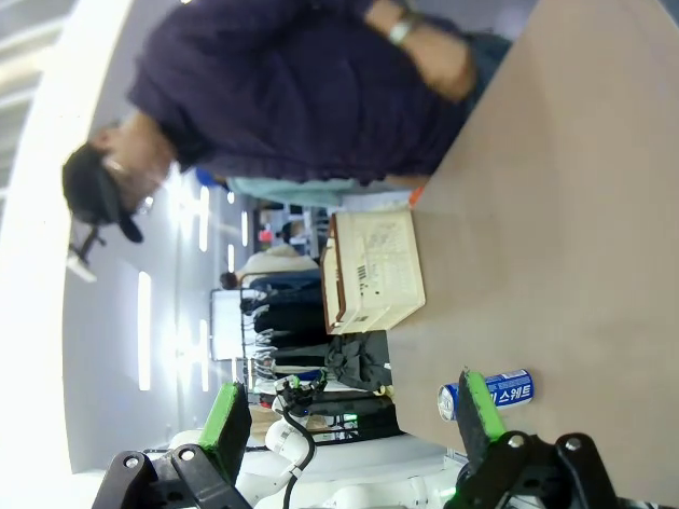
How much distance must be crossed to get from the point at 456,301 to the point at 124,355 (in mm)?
2496

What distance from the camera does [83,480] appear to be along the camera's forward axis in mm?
1645

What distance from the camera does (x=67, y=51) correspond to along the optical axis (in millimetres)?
2146

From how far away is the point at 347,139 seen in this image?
71.6 centimetres

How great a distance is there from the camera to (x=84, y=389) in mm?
1986

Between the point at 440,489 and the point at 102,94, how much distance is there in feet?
10.210

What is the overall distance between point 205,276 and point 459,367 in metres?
3.127

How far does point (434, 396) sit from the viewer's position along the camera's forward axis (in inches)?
34.04

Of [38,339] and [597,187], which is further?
[38,339]

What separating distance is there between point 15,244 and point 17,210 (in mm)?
210

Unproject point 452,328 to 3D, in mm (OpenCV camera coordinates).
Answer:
(229, 150, 767)

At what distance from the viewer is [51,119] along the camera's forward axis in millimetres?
2049

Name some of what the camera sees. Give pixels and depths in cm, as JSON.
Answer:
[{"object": "basket", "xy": [376, 272], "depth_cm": 89.8}, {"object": "can", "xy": [514, 388], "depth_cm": 46.9}]

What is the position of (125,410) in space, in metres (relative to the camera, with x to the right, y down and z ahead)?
(-1.486, 1.068, 2.297)

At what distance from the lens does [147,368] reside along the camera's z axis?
262.9cm

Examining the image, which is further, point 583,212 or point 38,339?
point 38,339

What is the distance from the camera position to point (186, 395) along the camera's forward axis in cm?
303.9

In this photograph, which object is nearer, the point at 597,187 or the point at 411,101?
the point at 597,187
